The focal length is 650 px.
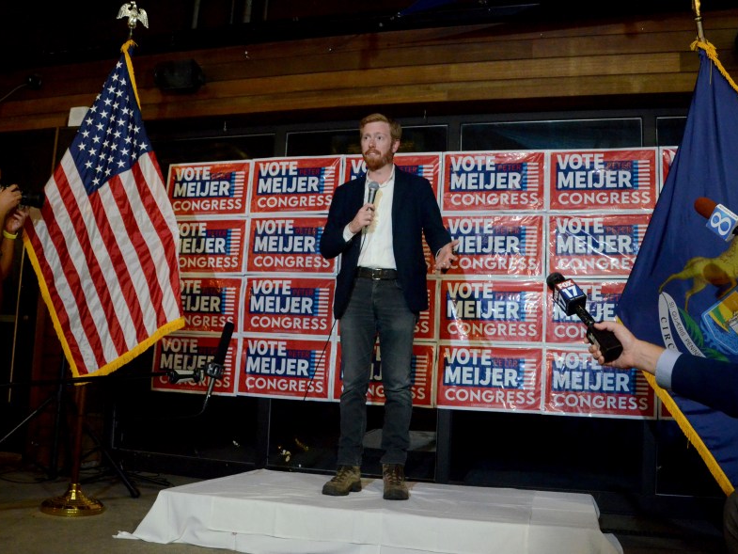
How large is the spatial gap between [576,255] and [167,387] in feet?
9.23

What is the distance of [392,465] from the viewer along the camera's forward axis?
126 inches

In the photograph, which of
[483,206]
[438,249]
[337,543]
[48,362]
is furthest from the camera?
[48,362]

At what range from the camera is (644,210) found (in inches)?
149

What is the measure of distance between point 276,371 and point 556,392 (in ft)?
5.69

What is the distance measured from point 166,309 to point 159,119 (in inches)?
66.5

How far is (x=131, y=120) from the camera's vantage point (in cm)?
414

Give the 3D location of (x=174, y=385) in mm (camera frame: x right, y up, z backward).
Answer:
(-1318, -733, -4459)

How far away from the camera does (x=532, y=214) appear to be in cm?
395

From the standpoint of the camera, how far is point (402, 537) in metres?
2.76

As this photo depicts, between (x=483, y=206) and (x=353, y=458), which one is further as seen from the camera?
(x=483, y=206)

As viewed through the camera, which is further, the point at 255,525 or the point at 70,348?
the point at 70,348

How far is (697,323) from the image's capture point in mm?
2999

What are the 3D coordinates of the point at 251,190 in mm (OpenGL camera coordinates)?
(-802, 591, -4481)

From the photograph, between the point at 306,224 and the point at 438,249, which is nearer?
the point at 438,249

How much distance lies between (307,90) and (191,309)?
1692 mm

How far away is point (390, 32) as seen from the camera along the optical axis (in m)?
4.33

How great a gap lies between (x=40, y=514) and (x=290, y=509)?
4.73ft

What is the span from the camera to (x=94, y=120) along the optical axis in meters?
4.12

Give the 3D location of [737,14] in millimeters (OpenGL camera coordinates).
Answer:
(2165, 1541, -3785)

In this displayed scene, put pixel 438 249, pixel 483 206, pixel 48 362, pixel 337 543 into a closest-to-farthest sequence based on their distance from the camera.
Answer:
pixel 337 543 → pixel 438 249 → pixel 483 206 → pixel 48 362

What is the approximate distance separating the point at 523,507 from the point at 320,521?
930mm

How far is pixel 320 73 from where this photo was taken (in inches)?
175
